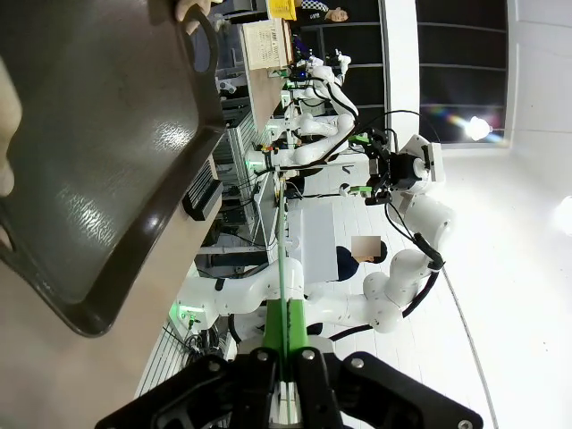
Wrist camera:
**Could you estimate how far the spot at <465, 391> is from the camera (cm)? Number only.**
216.4

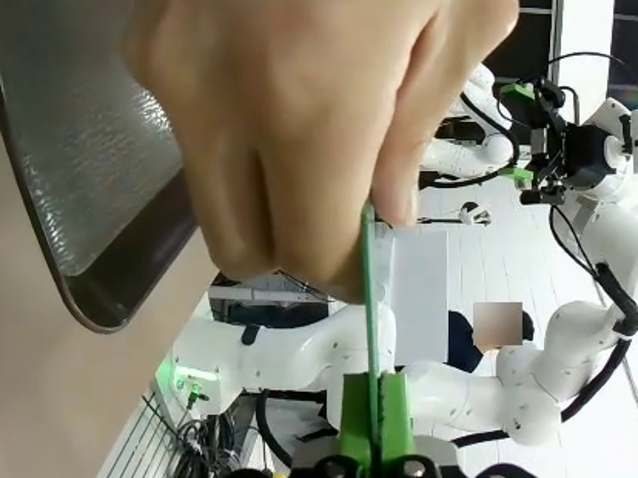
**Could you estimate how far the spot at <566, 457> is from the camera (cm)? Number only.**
268.9

